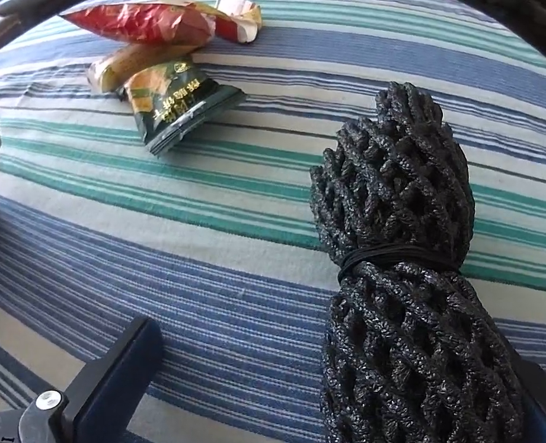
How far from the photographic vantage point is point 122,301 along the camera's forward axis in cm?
12.5

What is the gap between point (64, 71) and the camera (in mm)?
254

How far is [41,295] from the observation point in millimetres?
130

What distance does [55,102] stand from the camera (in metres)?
0.22

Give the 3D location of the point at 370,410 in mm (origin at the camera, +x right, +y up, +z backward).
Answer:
(20, -41, -69)

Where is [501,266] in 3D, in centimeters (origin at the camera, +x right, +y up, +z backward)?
(8.6, -1.8, -11.9)

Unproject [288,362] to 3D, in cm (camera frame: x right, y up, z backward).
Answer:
(0.4, -4.4, -10.8)

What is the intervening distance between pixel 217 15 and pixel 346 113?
125mm

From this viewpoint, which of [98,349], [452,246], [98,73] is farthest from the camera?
[98,73]

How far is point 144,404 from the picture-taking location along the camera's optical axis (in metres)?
0.10

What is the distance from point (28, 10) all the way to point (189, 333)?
794 millimetres

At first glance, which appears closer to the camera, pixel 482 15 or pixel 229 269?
pixel 229 269

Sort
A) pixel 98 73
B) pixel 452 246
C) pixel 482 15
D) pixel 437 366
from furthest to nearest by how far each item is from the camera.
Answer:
pixel 482 15 > pixel 98 73 > pixel 452 246 > pixel 437 366

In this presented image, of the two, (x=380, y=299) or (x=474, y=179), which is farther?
(x=474, y=179)

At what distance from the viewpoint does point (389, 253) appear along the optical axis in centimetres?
9.0

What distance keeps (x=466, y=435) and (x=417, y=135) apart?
81mm

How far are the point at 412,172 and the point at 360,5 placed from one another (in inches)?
10.13

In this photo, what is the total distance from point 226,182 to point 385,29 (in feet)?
0.61

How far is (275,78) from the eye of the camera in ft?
0.67

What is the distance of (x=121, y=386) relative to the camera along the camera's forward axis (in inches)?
3.34

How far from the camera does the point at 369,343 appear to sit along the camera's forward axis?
77 millimetres

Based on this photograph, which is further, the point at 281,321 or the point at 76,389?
the point at 281,321
